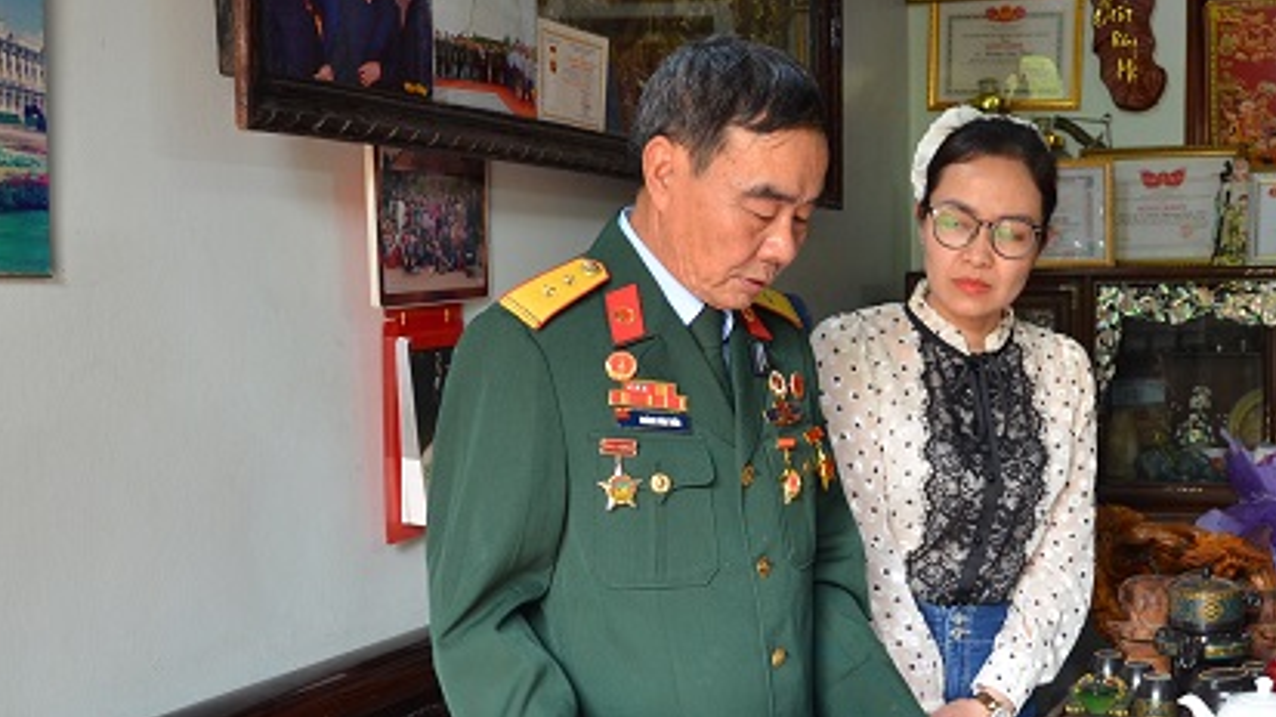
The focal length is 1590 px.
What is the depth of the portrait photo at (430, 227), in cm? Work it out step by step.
Endpoints: (430, 150), (430, 303)
Actual size ≈ 23.8 cm
Size in pixels = 303 - 150 = 153 px
Distance = focal length · actual size / size in pixels = 1590 · 23.8 / 153 = 247.3 cm
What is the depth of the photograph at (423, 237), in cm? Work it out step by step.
Endpoints: (430, 150), (430, 303)
Actual size ≈ 23.8 cm
Size in pixels = 303 - 150 = 153 px
Distance = focal length · actual size / size in pixels = 1590 · 23.8 / 153 = 247.3 cm
